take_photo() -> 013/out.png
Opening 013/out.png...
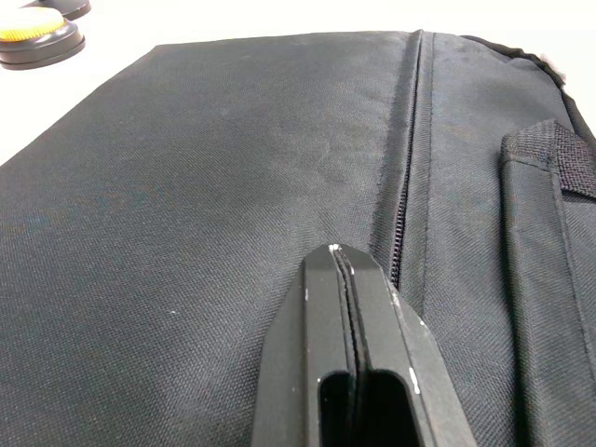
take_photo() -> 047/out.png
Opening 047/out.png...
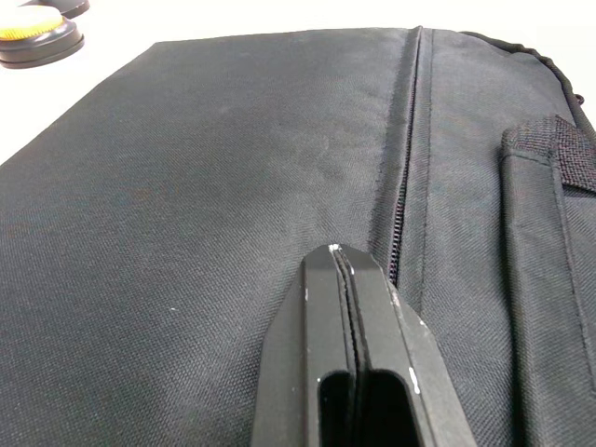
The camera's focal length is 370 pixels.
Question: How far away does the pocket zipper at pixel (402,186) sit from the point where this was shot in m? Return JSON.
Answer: {"estimate_m": 0.118}

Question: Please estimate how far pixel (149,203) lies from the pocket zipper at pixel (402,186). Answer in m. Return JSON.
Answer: {"estimate_m": 0.084}

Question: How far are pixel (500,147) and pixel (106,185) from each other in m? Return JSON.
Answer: {"estimate_m": 0.151}

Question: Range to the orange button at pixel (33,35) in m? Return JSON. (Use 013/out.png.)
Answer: {"estimate_m": 0.335}

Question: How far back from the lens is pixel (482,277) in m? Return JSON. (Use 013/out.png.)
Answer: {"estimate_m": 0.101}

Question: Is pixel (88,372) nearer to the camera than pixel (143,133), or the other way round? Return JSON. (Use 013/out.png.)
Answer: {"estimate": "pixel (88,372)"}

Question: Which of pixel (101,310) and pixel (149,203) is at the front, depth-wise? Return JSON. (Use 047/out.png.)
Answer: {"estimate": "pixel (101,310)"}

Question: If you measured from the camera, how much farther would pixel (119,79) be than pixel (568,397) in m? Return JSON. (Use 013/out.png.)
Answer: {"estimate_m": 0.151}

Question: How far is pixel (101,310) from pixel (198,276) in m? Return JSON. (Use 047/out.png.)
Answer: {"estimate_m": 0.026}

